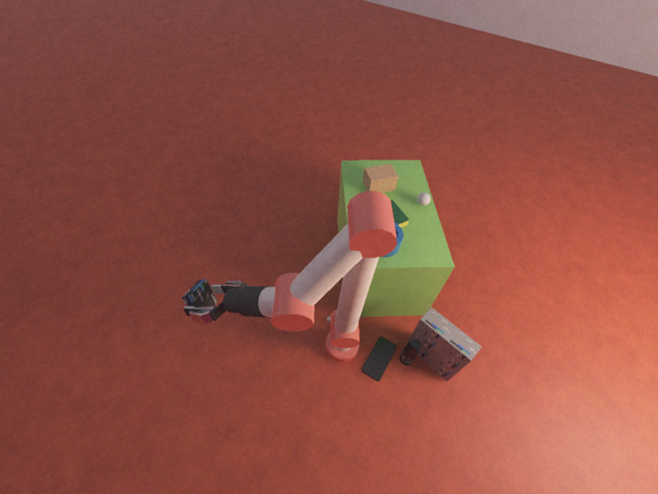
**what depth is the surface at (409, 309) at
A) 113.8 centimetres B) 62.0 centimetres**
A) 113.8 centimetres

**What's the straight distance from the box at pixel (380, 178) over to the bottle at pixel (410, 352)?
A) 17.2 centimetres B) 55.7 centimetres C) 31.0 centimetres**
B) 55.7 centimetres

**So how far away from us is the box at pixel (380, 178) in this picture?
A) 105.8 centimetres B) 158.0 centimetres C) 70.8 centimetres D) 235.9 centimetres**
A) 105.8 centimetres

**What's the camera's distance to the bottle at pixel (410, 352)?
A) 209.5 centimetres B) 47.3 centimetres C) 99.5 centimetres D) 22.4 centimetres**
C) 99.5 centimetres

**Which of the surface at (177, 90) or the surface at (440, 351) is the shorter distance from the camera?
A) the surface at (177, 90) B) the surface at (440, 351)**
B) the surface at (440, 351)

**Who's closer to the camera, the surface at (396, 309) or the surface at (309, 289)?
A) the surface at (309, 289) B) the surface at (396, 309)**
A) the surface at (309, 289)

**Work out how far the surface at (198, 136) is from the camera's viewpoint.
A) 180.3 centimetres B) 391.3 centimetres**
A) 180.3 centimetres

